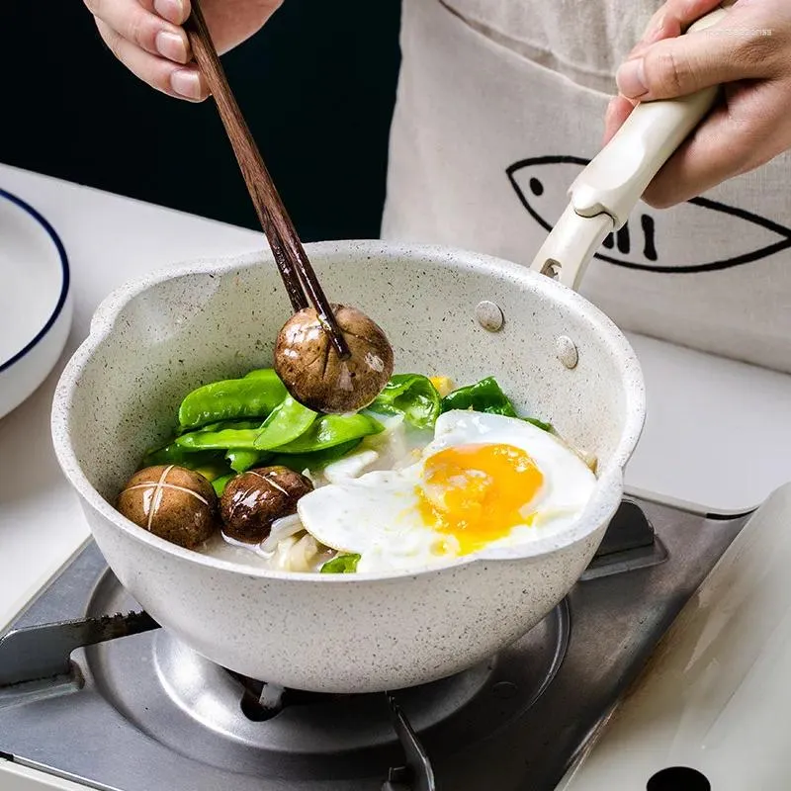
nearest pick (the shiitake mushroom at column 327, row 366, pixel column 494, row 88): the shiitake mushroom at column 327, row 366
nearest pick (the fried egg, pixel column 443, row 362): the fried egg
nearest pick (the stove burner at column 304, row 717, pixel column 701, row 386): the stove burner at column 304, row 717
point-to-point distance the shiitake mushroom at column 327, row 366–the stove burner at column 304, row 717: 11.7 cm
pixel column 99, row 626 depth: 64.1 cm
